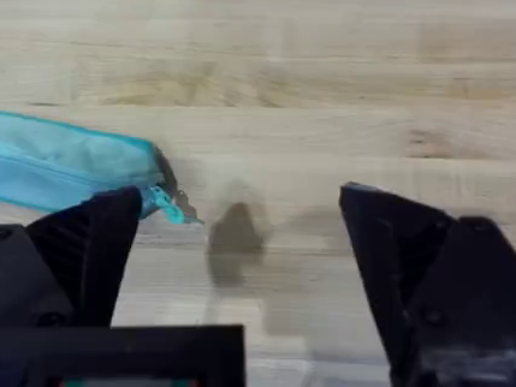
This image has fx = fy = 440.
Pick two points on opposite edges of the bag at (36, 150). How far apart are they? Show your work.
True size ≈ 7.9 cm
Endpoints: (26, 205), (43, 119)
Size in pixels = √((43 − 26)² + (205 − 119)²) = 88 px
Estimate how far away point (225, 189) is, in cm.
40.7
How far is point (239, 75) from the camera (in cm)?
42.5
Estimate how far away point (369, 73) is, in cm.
41.5
